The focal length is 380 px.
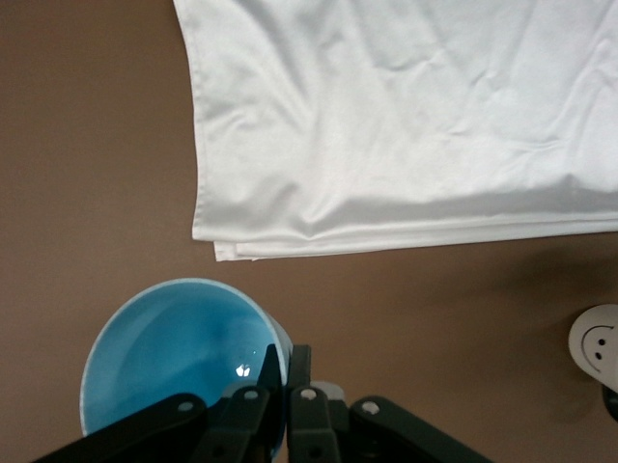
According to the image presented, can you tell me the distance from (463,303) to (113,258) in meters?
0.44

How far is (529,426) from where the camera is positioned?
442mm

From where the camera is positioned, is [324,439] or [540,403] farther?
[540,403]

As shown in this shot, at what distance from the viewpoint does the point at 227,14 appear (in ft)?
1.44

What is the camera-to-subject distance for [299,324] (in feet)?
1.51

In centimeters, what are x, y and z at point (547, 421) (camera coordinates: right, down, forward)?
(27.9, 22.0, 43.9)

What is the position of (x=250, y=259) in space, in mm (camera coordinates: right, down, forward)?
(-76, 30, 461)

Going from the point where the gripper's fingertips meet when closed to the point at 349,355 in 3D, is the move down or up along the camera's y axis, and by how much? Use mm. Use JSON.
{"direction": "down", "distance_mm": 84}

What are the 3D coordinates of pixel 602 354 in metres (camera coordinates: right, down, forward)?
(0.296, 0.122, 0.379)

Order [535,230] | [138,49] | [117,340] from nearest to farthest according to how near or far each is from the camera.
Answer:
1. [117,340]
2. [535,230]
3. [138,49]

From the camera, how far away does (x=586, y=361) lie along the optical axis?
0.40 m

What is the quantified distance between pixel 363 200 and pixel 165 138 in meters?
0.26

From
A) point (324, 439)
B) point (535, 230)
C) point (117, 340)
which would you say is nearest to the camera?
point (324, 439)

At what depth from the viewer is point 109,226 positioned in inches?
18.74

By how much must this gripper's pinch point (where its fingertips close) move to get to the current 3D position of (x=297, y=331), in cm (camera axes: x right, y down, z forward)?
(-0.7, 5.5, 29.5)

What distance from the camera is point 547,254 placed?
0.43 meters

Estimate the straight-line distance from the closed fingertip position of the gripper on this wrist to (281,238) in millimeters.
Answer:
290

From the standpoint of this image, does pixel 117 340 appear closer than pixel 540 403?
Yes

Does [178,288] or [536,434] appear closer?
[178,288]

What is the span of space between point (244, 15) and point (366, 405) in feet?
1.51

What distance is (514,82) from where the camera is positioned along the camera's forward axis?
423 mm

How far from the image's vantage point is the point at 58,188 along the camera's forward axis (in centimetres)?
47.9

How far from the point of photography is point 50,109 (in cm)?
47.6

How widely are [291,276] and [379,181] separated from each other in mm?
154

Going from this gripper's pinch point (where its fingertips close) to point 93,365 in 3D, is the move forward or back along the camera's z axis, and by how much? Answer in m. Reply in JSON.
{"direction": "back", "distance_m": 0.019}

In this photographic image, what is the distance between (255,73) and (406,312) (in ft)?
1.11

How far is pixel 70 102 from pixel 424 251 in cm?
47.9
